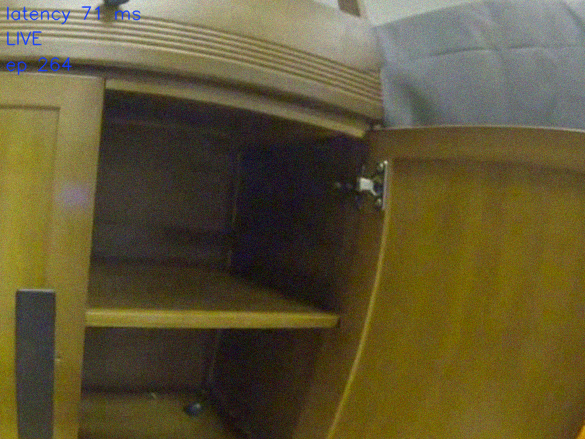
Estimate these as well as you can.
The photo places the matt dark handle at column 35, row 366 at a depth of 0.117m.
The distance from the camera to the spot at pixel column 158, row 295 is 0.207m.
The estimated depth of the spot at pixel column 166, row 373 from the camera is 0.343m.
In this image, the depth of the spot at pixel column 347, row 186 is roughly 0.244m.
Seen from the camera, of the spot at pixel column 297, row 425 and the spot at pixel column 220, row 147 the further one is the spot at pixel column 220, row 147.
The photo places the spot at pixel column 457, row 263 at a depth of 0.187m.
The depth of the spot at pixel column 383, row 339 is 0.212m.
